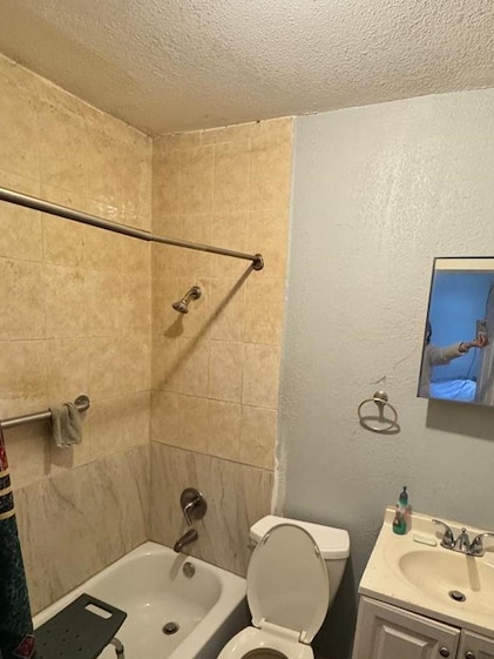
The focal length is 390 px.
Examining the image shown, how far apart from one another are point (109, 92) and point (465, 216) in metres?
1.36

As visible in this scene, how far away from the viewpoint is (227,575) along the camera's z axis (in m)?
1.80

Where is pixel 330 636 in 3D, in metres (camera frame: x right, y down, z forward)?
(0.38, 1.40, 1.59)

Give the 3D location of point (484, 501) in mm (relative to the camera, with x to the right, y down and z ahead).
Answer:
(865, 627, 1285)

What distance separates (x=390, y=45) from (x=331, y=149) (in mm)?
438

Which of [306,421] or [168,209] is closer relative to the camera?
[306,421]

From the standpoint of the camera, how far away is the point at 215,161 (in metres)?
1.86

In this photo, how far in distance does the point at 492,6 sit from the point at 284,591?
193 cm

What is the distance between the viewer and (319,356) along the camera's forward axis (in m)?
1.62

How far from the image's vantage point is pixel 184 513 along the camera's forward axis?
1.91 metres

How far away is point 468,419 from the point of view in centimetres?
133

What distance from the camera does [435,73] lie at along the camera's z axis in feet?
4.28

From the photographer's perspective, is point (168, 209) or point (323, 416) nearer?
point (323, 416)

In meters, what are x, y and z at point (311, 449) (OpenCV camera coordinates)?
(0.29, 0.53, 1.63)

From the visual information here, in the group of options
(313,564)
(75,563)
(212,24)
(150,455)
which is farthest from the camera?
(150,455)

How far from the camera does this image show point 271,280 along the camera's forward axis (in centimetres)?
172

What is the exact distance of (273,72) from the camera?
139 centimetres

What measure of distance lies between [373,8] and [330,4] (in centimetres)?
11

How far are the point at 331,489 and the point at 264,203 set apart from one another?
124cm

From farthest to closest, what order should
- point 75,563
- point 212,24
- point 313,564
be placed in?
point 75,563, point 313,564, point 212,24

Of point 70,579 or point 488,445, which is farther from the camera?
point 70,579

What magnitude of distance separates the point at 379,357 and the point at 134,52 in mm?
1278

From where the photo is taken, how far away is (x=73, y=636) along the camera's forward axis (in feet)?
4.50
